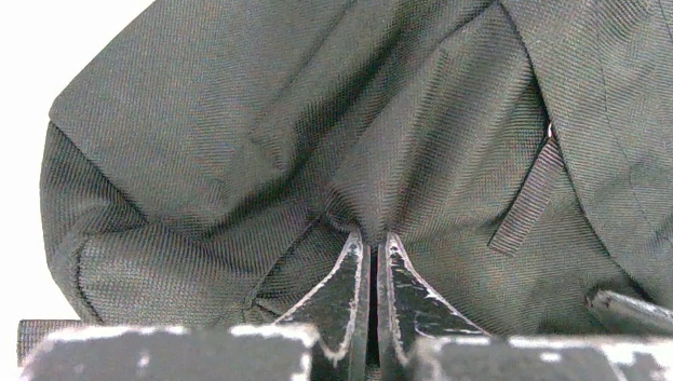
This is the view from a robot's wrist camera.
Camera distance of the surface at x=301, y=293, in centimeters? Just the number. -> 15.7
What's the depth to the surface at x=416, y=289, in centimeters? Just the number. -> 9.5
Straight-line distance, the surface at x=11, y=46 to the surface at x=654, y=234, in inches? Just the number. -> 11.2
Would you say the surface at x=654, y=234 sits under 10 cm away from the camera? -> Nope.
